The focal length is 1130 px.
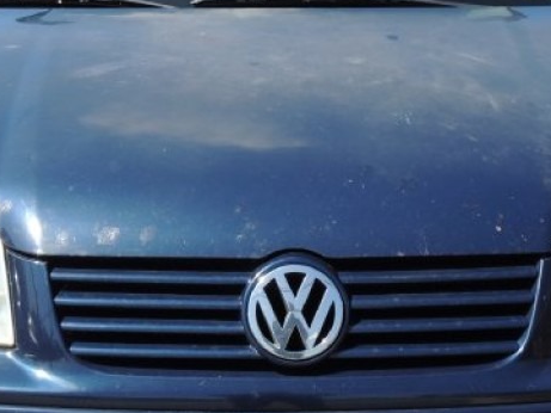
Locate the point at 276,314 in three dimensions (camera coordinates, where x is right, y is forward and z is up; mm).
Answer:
(2, 1834, -174)

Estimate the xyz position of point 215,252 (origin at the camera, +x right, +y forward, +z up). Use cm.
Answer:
(-10, 186, -8)

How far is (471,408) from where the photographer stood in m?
1.82

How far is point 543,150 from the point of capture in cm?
208

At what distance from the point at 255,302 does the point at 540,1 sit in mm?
1516

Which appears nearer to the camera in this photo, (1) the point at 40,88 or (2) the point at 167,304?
(2) the point at 167,304

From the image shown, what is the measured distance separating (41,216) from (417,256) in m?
0.64

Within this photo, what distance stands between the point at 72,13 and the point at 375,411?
1.46 meters

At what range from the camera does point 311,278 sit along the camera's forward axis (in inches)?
72.8

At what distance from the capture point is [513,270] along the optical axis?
1904mm

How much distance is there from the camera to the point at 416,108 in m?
2.22

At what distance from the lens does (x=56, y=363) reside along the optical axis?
1860 mm

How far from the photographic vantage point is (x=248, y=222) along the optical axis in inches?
74.4

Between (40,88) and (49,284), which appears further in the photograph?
(40,88)

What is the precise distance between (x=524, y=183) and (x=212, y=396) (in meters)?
0.66

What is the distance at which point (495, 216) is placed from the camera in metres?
1.92

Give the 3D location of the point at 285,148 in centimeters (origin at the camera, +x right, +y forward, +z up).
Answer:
(2, 204, 11)

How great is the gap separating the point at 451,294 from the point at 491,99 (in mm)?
544

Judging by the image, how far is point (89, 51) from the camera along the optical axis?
2.53 metres

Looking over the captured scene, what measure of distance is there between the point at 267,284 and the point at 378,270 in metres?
0.19
